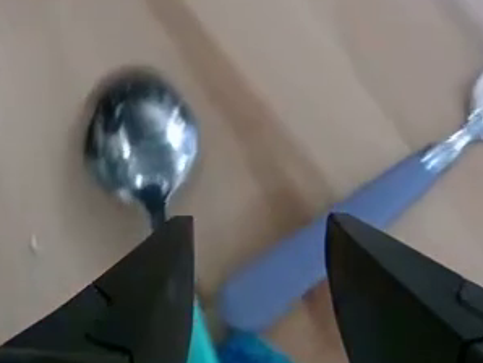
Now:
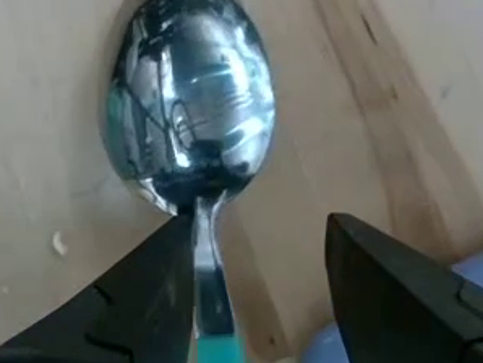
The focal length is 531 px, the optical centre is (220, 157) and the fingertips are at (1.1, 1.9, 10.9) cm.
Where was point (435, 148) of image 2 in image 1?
[289, 152]
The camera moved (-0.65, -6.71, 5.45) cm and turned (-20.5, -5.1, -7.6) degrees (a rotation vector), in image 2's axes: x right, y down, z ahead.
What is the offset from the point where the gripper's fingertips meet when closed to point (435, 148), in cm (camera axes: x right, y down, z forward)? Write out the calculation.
In image 1: (289, 152)
Lens distortion: small
With the camera's turn undone = (289, 152) rotated by (20.5, 5.1, 7.6) degrees = (358, -35)
Parallax in y = -35 - 148 = -183 px
Pixels from centre = -35 - 157 = -192 px
Depth = (focal length · move down - pixels from centre · move ahead) / parallax = (531 · (-6.71) - (-192) · 5.45) / (-183) = (-3563.01 - (-1046.4)) / (-183) = -2516.61 / (-183) = 13.8 cm
Right of the camera = (x - centre x) · depth / focal length = (435 - 220) · 13.8 / 531 = 5.6 cm
Down from the camera = (y - centre y) · depth / focal length = (148 - 157) · 13.8 / 531 = -0.2 cm
From the fingertips = (right, down, depth) - fingertips = (5.6, -0.2, 13.8) - (1.1, 1.9, 10.9) = (4.5, -2.1, 2.9) cm
Between the fingers? no
